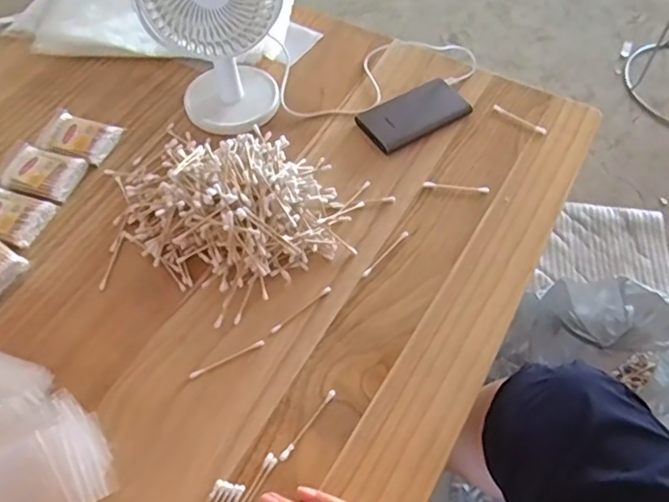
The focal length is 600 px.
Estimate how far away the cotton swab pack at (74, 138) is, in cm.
70.2
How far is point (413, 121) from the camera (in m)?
0.72
